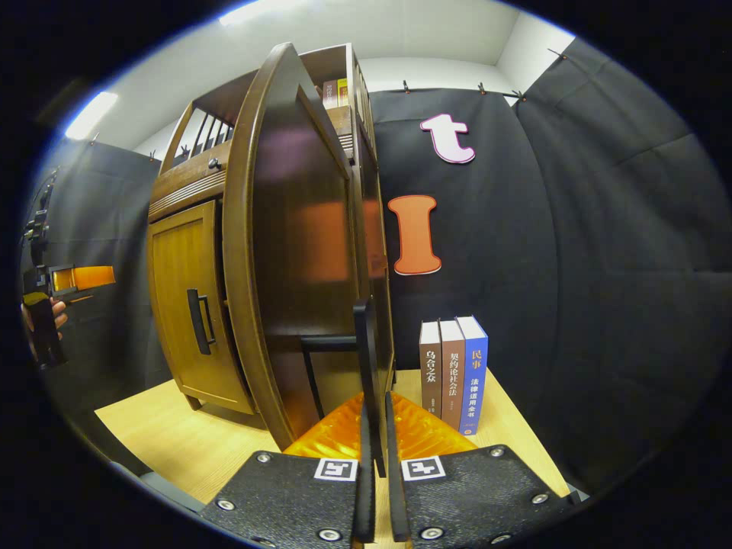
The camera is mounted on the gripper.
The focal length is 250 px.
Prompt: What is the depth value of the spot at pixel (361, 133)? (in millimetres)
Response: 411 mm.

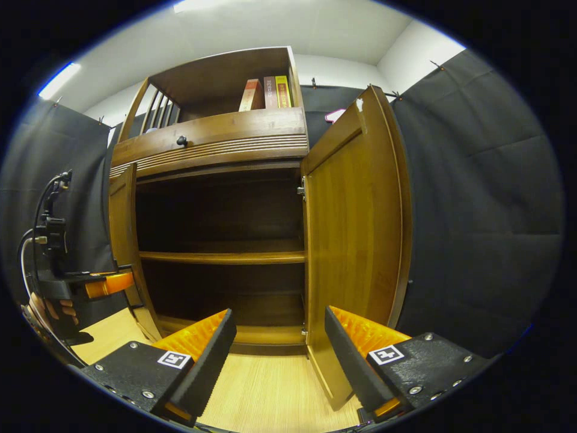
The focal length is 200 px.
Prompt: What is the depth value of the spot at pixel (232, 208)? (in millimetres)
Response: 800 mm.

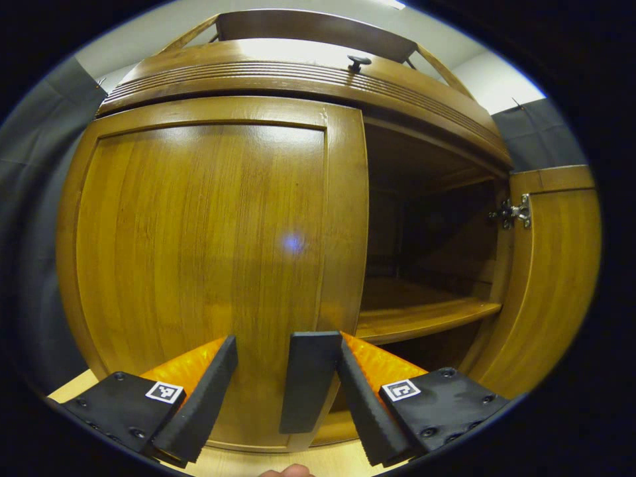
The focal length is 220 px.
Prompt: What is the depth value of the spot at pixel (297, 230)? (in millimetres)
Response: 143 mm.

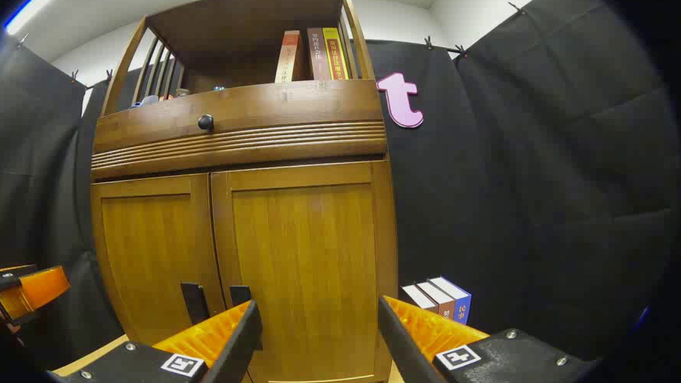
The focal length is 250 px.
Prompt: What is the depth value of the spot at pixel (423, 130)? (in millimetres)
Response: 987 mm.

